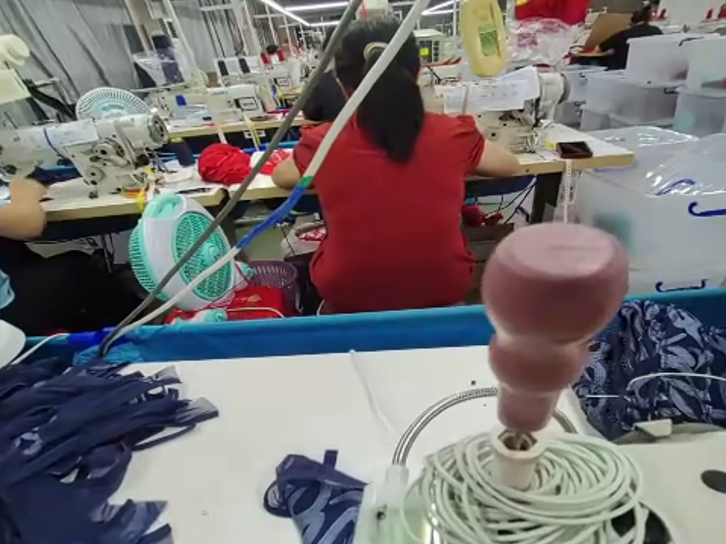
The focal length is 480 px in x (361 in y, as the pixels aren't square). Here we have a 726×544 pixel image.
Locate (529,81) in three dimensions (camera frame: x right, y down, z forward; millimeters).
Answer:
(426, -633, 1297)

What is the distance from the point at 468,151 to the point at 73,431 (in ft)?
2.95

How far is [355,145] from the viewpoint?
97.5cm

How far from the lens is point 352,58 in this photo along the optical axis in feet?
3.15

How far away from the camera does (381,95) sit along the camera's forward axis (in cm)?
92.2

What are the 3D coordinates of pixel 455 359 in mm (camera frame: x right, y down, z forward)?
(107, 135, 533)

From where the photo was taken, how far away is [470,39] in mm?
320

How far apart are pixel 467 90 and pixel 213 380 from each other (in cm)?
119.8

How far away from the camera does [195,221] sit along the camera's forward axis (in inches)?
47.21

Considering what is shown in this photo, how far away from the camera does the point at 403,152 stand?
0.94 meters

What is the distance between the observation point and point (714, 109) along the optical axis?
2.98 metres

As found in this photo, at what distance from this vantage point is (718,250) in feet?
4.85

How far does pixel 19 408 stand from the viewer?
0.45 m

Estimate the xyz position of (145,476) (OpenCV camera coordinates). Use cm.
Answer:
(-19.4, 24.2, 40.3)
